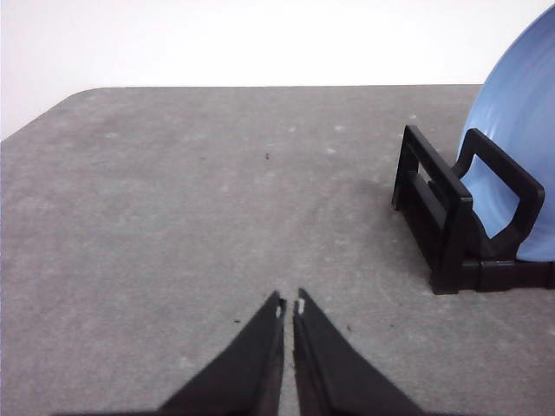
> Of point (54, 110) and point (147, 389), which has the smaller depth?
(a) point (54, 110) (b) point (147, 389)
b
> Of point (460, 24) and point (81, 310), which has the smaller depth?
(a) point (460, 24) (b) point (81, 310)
b
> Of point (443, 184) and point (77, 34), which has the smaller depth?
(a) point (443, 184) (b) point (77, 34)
a
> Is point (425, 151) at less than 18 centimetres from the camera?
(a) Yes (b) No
b
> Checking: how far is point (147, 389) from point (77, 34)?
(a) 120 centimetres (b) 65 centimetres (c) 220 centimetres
b
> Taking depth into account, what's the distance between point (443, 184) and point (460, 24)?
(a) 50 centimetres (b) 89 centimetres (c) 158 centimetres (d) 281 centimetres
a
